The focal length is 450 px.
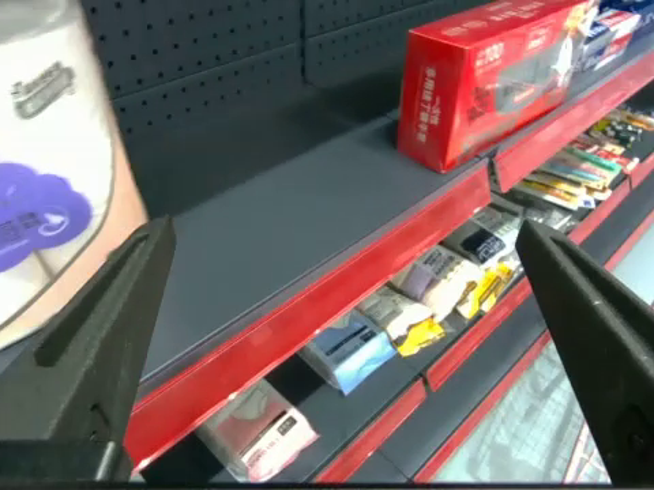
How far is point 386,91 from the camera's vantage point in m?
0.620

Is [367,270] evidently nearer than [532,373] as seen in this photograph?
Yes

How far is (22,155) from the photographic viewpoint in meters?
0.267

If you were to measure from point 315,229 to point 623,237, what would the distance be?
1.461 meters

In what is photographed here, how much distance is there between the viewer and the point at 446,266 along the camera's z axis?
0.833 meters

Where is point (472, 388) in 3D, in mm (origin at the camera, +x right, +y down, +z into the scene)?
(366, 366, 1145)

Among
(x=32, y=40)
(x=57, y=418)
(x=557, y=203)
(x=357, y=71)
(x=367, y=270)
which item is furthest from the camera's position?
(x=557, y=203)

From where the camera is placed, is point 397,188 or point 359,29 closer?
point 397,188

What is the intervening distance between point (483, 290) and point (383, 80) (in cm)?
42.4

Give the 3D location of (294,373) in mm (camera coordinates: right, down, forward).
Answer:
(-55, 218, 754)

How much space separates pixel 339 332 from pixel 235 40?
0.476m

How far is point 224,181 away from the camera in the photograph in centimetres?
48.4

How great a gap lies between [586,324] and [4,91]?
0.295m

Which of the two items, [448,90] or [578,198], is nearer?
[448,90]

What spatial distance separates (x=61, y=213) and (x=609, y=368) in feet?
1.049

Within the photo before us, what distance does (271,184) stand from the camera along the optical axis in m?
0.470

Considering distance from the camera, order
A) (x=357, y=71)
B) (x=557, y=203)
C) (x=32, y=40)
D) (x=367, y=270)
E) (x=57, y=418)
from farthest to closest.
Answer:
(x=557, y=203) → (x=357, y=71) → (x=367, y=270) → (x=32, y=40) → (x=57, y=418)

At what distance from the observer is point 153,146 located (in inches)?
21.96

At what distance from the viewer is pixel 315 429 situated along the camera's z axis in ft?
2.247

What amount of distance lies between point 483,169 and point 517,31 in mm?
127

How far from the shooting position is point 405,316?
796 millimetres

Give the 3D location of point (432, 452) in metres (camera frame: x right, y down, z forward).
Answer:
(0.242, 0.479, 1.034)

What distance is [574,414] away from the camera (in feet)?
4.059
